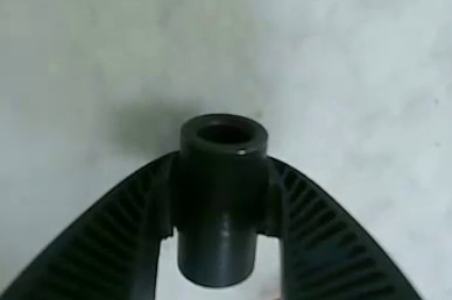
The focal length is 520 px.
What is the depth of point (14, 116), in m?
0.131
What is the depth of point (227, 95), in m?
0.134
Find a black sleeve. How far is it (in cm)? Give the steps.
Position in the image: (217, 241)
Edge pixels: (226, 114), (226, 287)
Size in pixels = 287 − 114 = 173 px
Physical size ≈ 4.2 cm
Depth = focal length × physical size ÷ size in pixels = 520 × 4.2 ÷ 173 = 12.6 cm
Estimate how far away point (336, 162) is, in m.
0.142
